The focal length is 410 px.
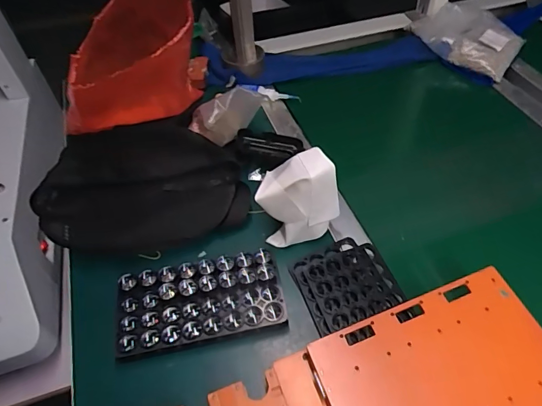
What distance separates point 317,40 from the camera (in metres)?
0.912

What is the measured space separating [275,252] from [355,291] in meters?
0.122

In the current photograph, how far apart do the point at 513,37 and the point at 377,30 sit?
29.3 cm

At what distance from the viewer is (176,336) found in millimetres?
471

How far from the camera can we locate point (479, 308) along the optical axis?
0.421 m

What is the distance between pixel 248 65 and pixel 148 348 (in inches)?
21.71

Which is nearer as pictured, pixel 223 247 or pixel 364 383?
pixel 364 383

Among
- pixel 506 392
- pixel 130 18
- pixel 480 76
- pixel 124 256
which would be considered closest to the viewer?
pixel 506 392

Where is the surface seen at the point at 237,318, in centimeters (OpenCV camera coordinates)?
(-3.8, 13.6, 48.0)

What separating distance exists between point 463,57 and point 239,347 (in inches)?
27.89

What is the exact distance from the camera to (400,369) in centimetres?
39.2

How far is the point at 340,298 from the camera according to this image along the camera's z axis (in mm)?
490

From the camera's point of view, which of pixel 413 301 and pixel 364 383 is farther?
pixel 413 301

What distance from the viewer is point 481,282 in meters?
0.437

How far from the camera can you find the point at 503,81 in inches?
30.12

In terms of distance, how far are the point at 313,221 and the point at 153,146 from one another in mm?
282

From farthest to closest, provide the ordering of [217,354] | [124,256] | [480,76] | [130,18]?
[480,76] > [130,18] > [124,256] > [217,354]

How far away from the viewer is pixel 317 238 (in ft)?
1.818

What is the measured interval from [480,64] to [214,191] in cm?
58.5

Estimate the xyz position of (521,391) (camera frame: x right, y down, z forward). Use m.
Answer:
(0.239, 0.180, 0.370)

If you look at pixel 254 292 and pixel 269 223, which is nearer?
pixel 254 292

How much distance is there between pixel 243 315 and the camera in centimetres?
48.1

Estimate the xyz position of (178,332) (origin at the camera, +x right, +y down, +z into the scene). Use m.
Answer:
(-0.106, 0.148, 0.473)
